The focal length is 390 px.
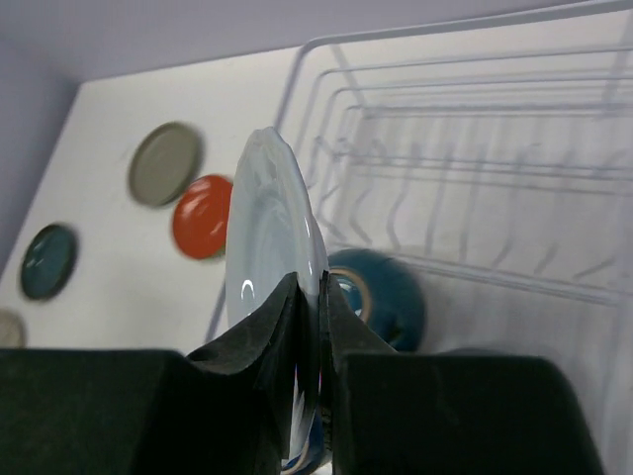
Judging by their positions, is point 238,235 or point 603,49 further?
point 603,49

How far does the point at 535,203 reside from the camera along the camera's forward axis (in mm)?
355

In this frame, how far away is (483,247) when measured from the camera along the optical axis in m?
0.364

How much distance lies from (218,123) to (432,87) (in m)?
0.321

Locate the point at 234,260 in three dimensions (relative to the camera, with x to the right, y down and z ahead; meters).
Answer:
(-0.054, 0.015, 0.234)

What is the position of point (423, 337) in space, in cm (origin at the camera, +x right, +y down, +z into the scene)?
(9.3, 9.6, 36.4)

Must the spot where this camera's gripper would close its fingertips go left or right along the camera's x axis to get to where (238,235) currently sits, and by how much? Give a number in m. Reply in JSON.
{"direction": "left", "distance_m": 0.044}

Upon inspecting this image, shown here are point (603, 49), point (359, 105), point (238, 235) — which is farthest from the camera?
point (359, 105)

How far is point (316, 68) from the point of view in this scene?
531mm

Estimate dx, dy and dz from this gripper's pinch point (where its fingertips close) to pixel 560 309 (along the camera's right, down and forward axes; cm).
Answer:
(20.2, 4.3, 17.3)

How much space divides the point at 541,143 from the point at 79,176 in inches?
29.74

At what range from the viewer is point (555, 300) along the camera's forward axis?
0.326 m

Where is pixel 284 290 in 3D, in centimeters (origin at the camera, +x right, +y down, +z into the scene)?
(-1.3, 1.7, 12.4)

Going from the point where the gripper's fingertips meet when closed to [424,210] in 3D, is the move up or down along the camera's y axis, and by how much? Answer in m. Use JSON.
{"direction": "up", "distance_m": 0.045}

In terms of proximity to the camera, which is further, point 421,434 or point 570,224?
point 570,224

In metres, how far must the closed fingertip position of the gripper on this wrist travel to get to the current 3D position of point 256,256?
0.076

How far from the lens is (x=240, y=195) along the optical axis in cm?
21.2

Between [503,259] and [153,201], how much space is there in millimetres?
493

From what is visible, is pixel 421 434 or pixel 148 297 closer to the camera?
pixel 421 434

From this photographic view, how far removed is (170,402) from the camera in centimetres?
3.2

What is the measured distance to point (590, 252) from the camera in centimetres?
32.4

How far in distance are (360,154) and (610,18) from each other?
0.276 m

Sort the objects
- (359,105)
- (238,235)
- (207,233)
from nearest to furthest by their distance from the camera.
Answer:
(238,235) < (359,105) < (207,233)

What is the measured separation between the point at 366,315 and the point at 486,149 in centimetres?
21.8

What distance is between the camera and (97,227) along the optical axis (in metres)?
0.651

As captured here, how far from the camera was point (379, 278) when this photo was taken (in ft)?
1.048

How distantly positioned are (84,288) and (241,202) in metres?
0.536
